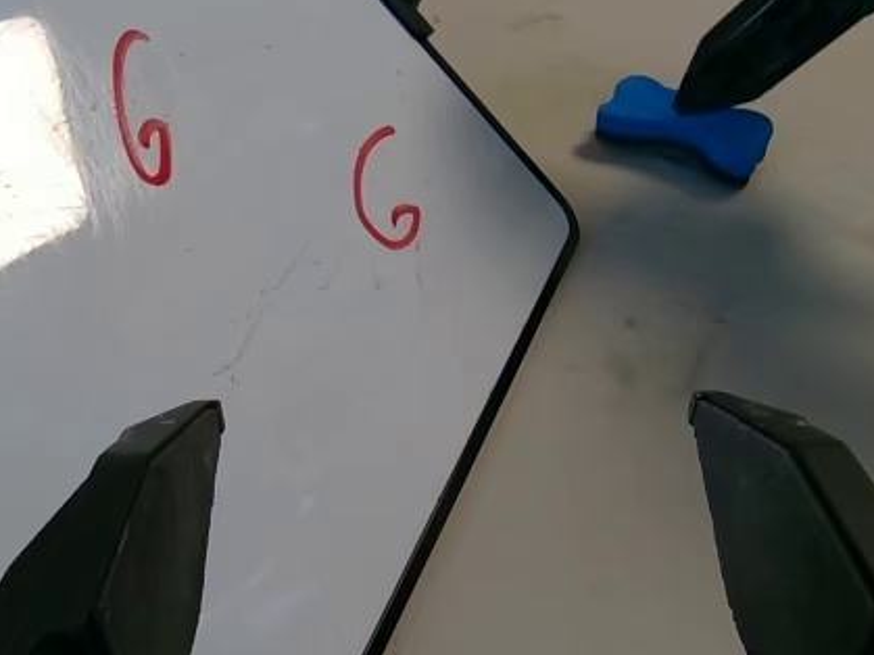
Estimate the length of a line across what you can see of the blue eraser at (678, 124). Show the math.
Physical size ≈ 6.9 cm
Edges: (610, 102), (765, 153)
Size in the image = √((765 − 610)² + (153 − 102)²) = 163 px
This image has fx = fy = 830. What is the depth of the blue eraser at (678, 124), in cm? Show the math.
Distance from the camera = focal length × physical size ÷ size in the image = 830 × 6.9 ÷ 163 = 35.1 cm
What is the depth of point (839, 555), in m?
0.08
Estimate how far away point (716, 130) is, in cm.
34.5
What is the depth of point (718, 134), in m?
0.34
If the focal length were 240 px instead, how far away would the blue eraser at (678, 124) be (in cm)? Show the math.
Distance from the camera = focal length × physical size ÷ size in the image = 240 × 6.9 ÷ 163 = 10.2 cm
